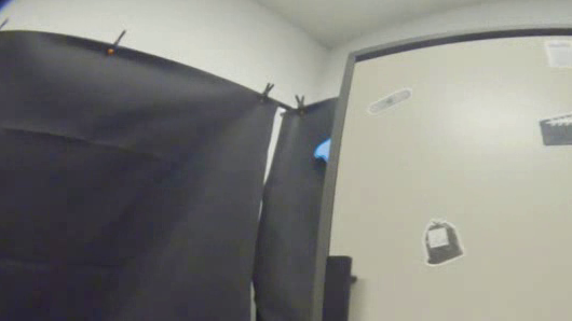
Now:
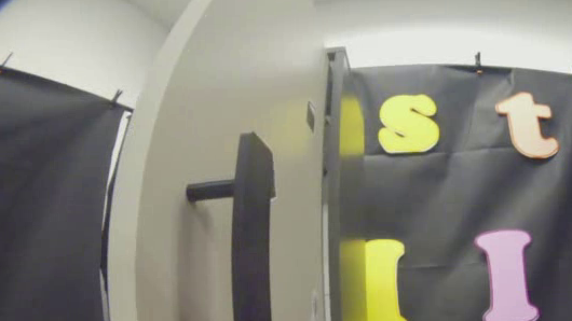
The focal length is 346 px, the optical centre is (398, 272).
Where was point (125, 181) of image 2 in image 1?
moved
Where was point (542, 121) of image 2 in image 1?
out of view
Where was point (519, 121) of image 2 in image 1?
out of view
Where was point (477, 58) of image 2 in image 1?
out of view
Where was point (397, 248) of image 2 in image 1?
out of view
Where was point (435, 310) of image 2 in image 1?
out of view
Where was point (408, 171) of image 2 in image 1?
out of view
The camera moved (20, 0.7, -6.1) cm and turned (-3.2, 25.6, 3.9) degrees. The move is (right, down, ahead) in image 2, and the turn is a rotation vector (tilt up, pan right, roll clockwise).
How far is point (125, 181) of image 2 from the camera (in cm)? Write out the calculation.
Match in image 1: it moved, so can't triangulate
Depth ≈ 8.8 cm
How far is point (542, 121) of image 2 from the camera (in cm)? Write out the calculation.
Match in image 1: out of view, so can't triangulate
Depth ≈ 91.3 cm
